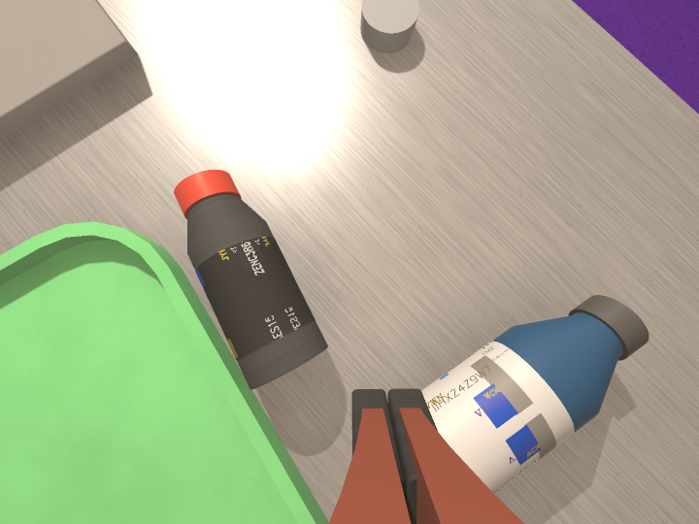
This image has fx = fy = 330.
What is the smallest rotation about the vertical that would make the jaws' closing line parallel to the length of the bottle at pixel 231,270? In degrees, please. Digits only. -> 63
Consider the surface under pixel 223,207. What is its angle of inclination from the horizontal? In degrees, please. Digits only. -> 34
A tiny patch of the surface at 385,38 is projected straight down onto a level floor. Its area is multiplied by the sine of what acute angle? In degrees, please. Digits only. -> 0
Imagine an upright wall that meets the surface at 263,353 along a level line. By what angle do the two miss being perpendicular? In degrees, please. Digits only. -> 9
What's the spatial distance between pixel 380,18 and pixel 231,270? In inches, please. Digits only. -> 6.7
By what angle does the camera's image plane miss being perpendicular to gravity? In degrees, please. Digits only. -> 8
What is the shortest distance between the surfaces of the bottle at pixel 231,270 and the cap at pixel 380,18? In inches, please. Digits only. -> 4.8
